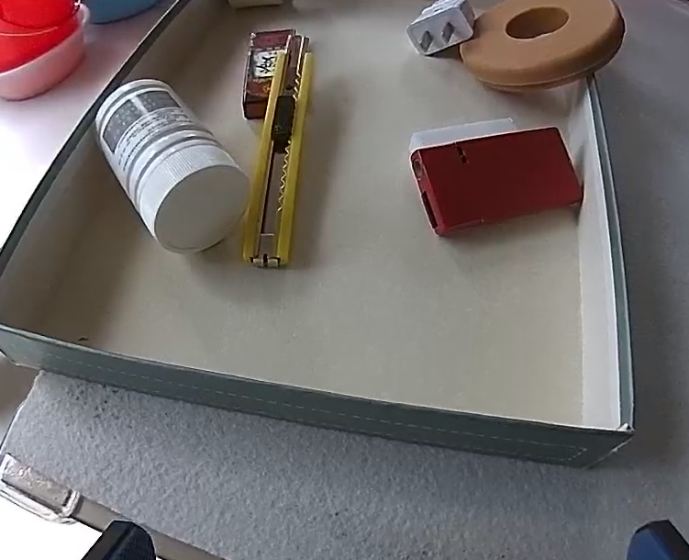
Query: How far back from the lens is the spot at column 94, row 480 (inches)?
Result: 6.3 inches
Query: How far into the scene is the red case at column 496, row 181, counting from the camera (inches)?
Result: 8.2 inches
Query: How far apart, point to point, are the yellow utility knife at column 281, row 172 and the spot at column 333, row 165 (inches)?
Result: 1.0 inches
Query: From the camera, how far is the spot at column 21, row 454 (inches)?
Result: 6.5 inches
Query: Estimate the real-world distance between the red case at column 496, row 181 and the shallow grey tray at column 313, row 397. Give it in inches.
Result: 4.5 inches
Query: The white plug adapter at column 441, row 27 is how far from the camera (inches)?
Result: 10.4 inches
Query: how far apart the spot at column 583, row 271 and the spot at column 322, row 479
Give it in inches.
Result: 4.9 inches
